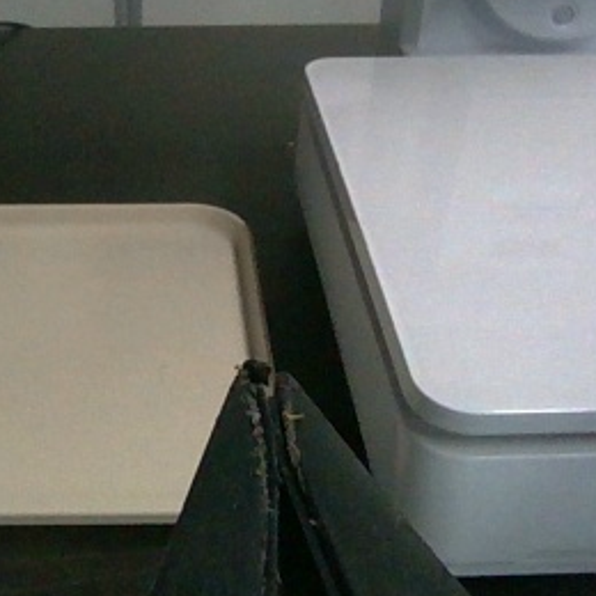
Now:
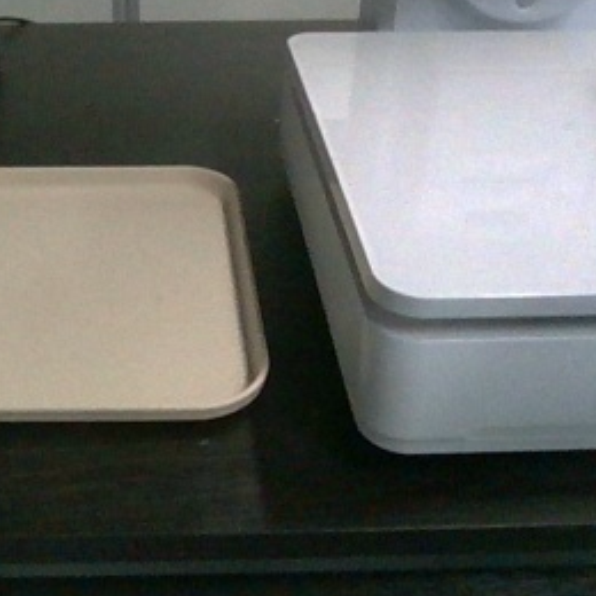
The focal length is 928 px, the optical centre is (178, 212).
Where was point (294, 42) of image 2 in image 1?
[312, 69]
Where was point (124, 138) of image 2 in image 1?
[126, 166]
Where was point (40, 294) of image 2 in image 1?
[32, 360]
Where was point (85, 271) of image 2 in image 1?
[83, 331]
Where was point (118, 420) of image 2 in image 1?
[118, 520]
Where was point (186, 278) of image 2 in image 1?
[194, 340]
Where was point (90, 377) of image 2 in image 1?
[88, 465]
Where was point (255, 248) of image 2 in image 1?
[270, 303]
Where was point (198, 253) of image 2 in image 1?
[207, 309]
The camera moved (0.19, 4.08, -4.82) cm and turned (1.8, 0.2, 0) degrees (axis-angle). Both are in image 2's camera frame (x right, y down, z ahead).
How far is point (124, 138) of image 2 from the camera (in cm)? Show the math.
Same point in image 1: (126, 166)
Lens distortion: small
Corrected for the turn = (126, 166) rotated by (-1.8, -0.2, 0) degrees = (123, 195)
Shift in y = 195 - 138 = 57 px
Pixels from centre = 195 - 212 = -17 px
Depth = (focal length * move down - pixels from centre * move ahead) / shift = (928 * 4.08 - (-17) * (-4.82)) / 57 = (3786.24 - 81.94) / 57 = 3704.3 / 57 = 65.0 cm
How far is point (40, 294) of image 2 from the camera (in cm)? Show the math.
Same point in image 1: (32, 360)
Lens distortion: small
Corrected for the turn = (32, 360) rotated by (-1.8, -0.2, 0) degrees = (28, 390)
Shift in y = 390 - 294 = 96 px
Pixels from centre = 390 - 212 = 178 px
Depth = (focal length * move down - pixels from centre * move ahead) / shift = (928 * 4.08 - 178 * (-4.82)) / 96 = (3786.24 - (-857.96)) / 96 = 4644.2 / 96 = 48.4 cm
